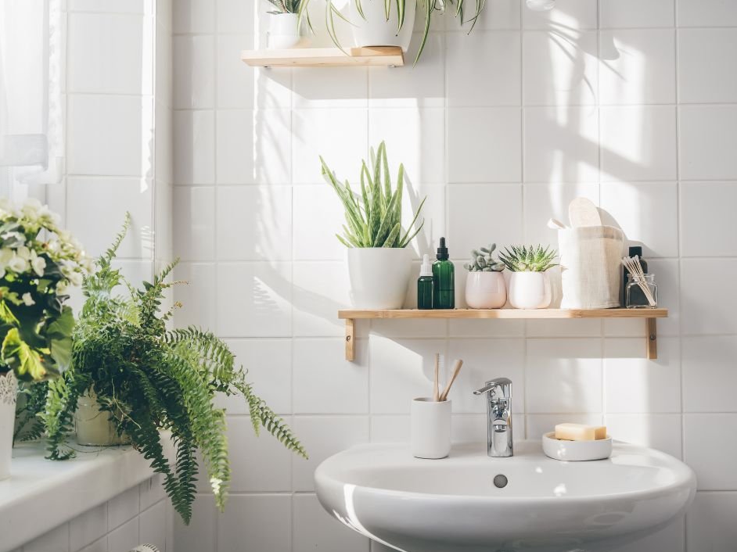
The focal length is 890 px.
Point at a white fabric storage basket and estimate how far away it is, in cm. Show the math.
Position in the image: (590, 267)
Opposite edges: (589, 308), (592, 227)
Apparent size = sqrt((592 - 589)^2 + (308 - 227)^2) = 81 px
Actual size ≈ 14.3 cm
Distance from the camera = focal length * actual size / apparent size = 890 * 14.3 / 81 = 157.1 cm
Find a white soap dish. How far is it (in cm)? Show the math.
Position in the image: (576, 449)
Opposite edges: (541, 447), (612, 450)
Apparent size = sqrt((612 - 541)^2 + (450 - 447)^2) = 71 px
Actual size ≈ 12.1 cm
Distance from the camera = focal length * actual size / apparent size = 890 * 12.1 / 71 = 151.7 cm
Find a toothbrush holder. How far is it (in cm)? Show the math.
Position in the image: (430, 428)
Opposite edges: (429, 457), (430, 398)
Apparent size = sqrt((430 - 429)^2 + (457 - 398)^2) = 59 px
Actual size ≈ 10.2 cm
Distance from the camera = focal length * actual size / apparent size = 890 * 10.2 / 59 = 153.9 cm
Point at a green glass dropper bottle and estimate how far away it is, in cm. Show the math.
Position in the image: (443, 279)
Opposite edges: (442, 237), (444, 308)
Apparent size = sqrt((444 - 442)^2 + (308 - 237)^2) = 71 px
Actual size ≈ 12.7 cm
Distance from the camera = focal length * actual size / apparent size = 890 * 12.7 / 71 = 159.2 cm
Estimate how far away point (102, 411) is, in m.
1.361
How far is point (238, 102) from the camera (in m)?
1.668
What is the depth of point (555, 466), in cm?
152.3
